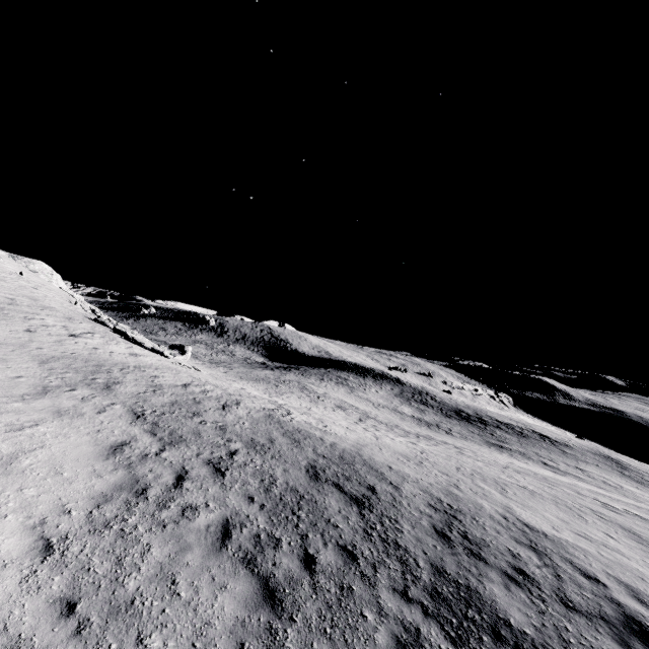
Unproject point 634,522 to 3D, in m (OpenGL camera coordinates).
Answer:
(13.75, -8.80, -14.40)

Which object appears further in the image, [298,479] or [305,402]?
[305,402]

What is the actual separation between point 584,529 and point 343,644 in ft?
36.5

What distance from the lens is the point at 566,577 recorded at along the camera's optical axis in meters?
8.21

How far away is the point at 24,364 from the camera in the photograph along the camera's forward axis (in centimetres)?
1191

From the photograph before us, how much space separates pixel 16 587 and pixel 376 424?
31.2 meters

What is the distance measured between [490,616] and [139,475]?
27.7 feet

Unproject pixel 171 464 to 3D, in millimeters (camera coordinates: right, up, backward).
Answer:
(-4236, -3899, -9008)

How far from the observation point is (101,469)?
7980 mm

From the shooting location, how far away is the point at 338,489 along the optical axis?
9.98 metres

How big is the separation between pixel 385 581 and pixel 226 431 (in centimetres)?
737

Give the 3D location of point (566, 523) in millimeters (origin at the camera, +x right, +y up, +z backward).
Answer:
(8746, -7206, -11734)

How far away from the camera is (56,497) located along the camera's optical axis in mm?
6680

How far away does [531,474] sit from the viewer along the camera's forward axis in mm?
22156

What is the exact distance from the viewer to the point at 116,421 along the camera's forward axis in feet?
33.9

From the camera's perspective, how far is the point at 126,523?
21.6 ft

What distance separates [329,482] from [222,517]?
3764 millimetres

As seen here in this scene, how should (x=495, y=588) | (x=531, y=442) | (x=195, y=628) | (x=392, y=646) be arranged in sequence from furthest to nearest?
(x=531, y=442)
(x=495, y=588)
(x=392, y=646)
(x=195, y=628)

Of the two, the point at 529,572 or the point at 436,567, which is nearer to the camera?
the point at 436,567

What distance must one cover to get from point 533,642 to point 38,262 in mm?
65569

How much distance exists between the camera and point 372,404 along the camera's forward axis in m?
54.2

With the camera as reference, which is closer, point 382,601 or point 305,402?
point 382,601

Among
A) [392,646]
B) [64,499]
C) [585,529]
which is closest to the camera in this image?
[392,646]
